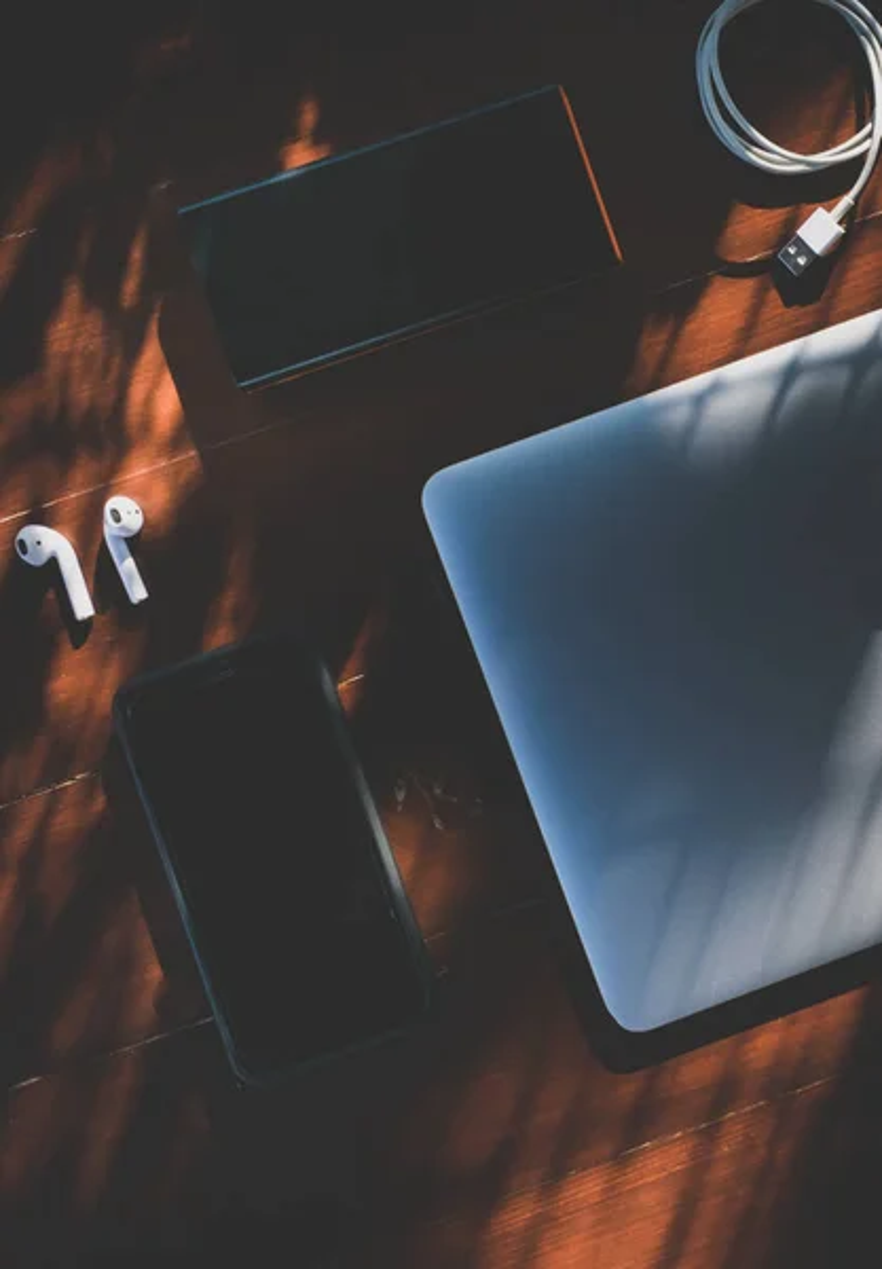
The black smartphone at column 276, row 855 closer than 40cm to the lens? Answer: No.
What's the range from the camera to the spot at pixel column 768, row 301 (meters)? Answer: 0.690m or so.
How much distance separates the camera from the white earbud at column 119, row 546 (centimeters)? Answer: Roughly 69.2cm.
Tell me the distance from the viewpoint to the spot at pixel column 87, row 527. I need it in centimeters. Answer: It's about 70.1cm away.
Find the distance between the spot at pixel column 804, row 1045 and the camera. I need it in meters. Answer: Around 0.689m.
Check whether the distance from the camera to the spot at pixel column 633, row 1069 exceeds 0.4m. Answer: Yes.
